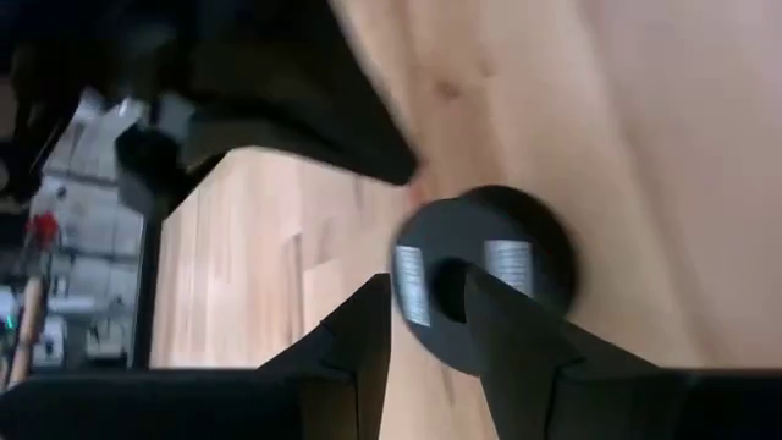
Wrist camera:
Operator: For the fingers to point straight at the round black reel seen at (x=493, y=230), how much horizontal and vertical travel is needed?
Robot: 2.5 centimeters right, 0.5 centimeters up
Operator: Would the round black reel seen at (x=493, y=230) remain out ahead of the end effector after it moves 2 centimeters forward? Answer yes or no.
Robot: yes
